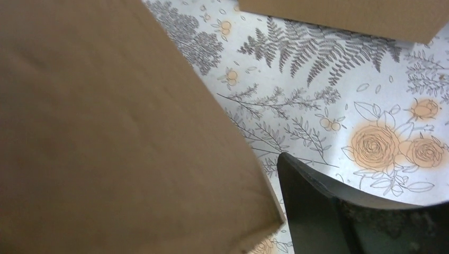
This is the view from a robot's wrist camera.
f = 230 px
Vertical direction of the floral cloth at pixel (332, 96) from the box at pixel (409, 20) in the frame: down
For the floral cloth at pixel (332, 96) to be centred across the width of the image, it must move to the left.
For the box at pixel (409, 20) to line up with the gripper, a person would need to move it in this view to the left.
